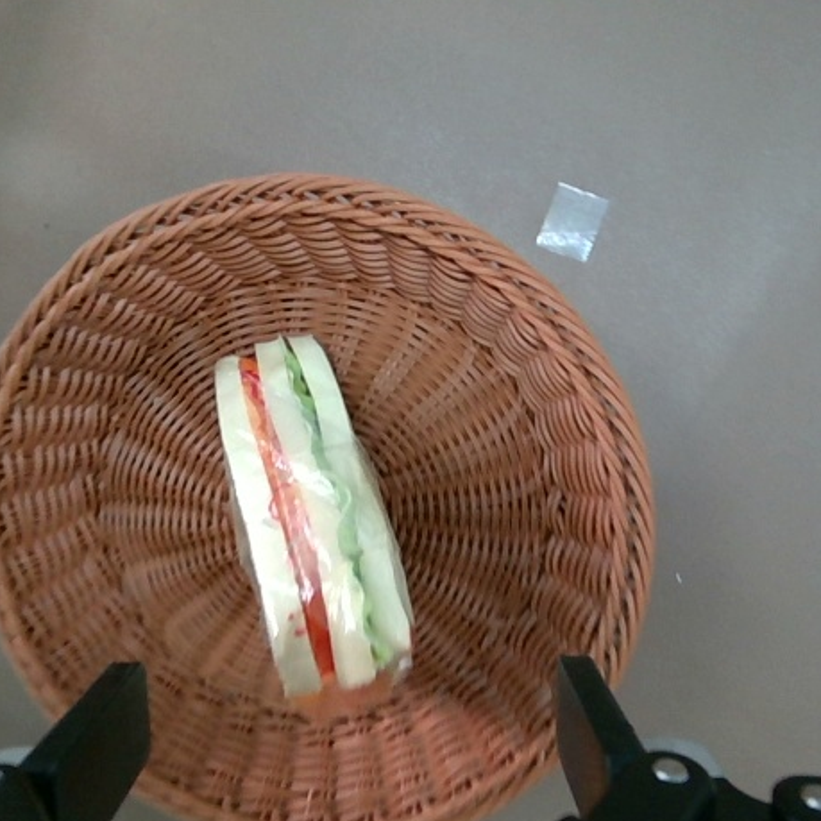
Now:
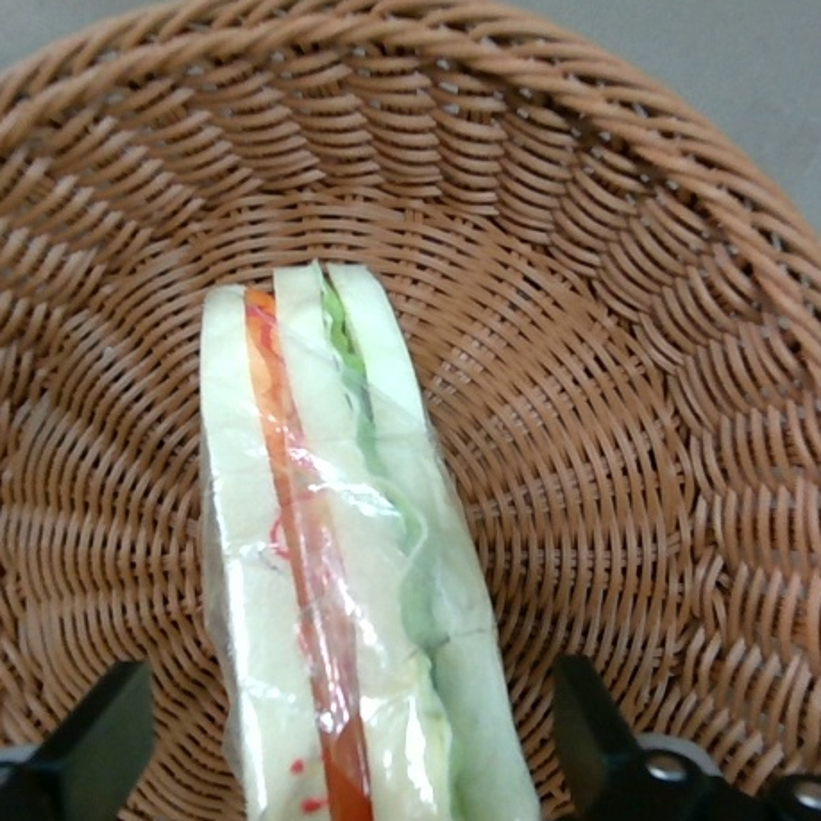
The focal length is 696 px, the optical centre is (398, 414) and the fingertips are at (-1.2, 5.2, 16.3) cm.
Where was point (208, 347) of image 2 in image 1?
[221, 401]
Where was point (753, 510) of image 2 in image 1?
[568, 461]
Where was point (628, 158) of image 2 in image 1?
[455, 264]
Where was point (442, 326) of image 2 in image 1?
[367, 362]
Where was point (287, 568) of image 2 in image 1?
[278, 525]
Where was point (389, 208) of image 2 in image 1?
[325, 288]
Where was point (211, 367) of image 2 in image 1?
[225, 413]
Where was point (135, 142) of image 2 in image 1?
[159, 274]
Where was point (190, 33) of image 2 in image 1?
[188, 213]
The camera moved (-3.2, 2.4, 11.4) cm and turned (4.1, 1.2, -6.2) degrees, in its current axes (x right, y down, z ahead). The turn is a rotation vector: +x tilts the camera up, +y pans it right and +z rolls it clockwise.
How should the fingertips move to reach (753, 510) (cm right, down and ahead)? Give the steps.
Match in image 1: (568, 461)
Lens distortion: small
Corrected for the turn = (568, 461) rotated by (-4.1, -1.2, 6.2) degrees = (545, 528)
Shift in x = 545 - 753 = -208 px
Pixels from centre = 545 - 398 = 147 px
Depth = (focal length · move right - pixels from centre · move ahead) / shift = (696 · (-3.2) - 147 · 11.4) / (-208) = (-2227.2 - 1675.8) / (-208) = -3903 / (-208) = 18.8 cm
Right of the camera = (x - centre x) · depth / focal length = (753 - 398) · 18.8 / 696 = 9.6 cm
Down from the camera = (y - centre y) · depth / focal length = (510 - 414) · 18.8 / 696 = 2.6 cm
Offset = (right, down, depth) - fingertips = (9.6, 2.6, 18.8) - (-1.2, 5.2, 16.3) = (10.8, -2.6, 2.5) cm
Would closing now pinch that exact spot? no
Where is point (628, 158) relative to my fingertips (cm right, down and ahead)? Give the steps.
Match in image 1: (455, 264)
Lens distortion: small
Corrected for the turn = (455, 264) rotated by (-4.1, -1.2, 6.2) degrees = (453, 322)
Shift in x = 453 - 628 = -175 px
Pixels from centre = 453 - 398 = 55 px
Depth = (focal length · move right - pixels from centre · move ahead) / shift = (696 · (-3.2) - 55 · 11.4) / (-175) = (-2227.2 - 627) / (-175) = -2854.2 / (-175) = 16.3 cm
Right of the camera = (x - centre x) · depth / focal length = (628 - 398) · 16.3 / 696 = 5.4 cm
Down from the camera = (y - centre y) · depth / focal length = (158 - 414) · 16.3 / 696 = -6.0 cm
Offset = (right, down, depth) - fingertips = (5.4, -6.0, 16.3) - (-1.2, 5.2, 16.3) = (6.6, -11.2, 0.0) cm
Would closing now pinch that exact spot? no
